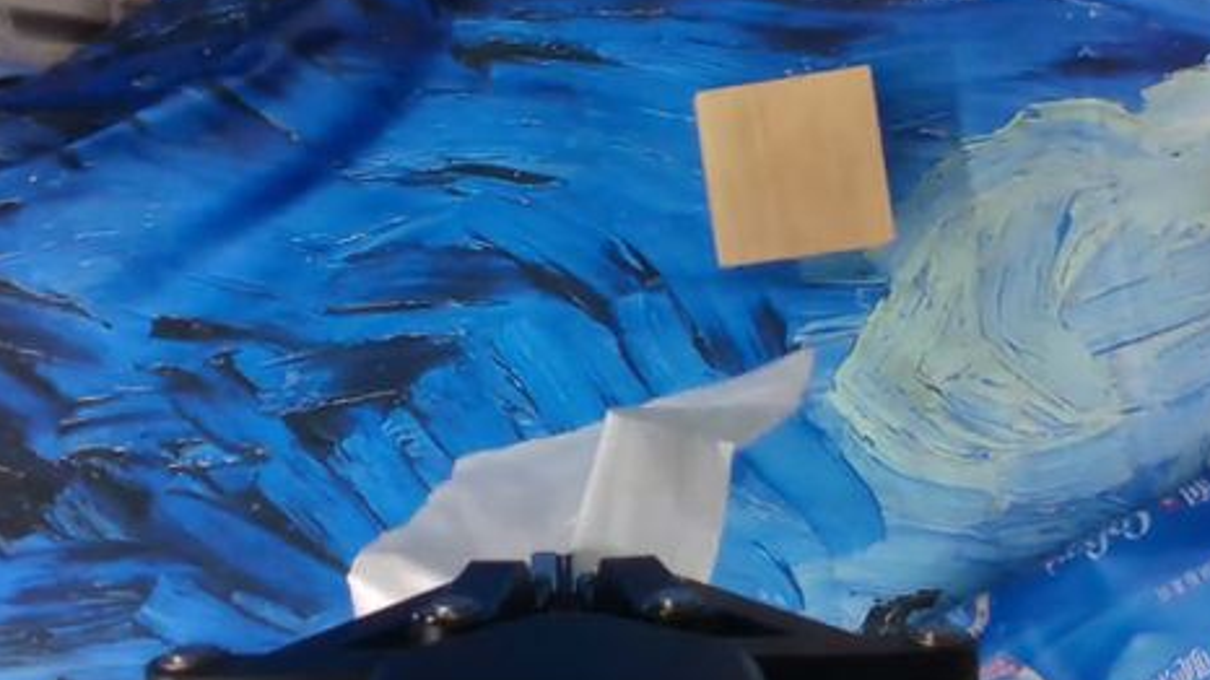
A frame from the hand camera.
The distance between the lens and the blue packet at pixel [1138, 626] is 41.0 centimeters.
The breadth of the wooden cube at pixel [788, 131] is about 5.7 centimeters.
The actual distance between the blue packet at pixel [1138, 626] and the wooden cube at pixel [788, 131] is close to 21.2 centimeters.
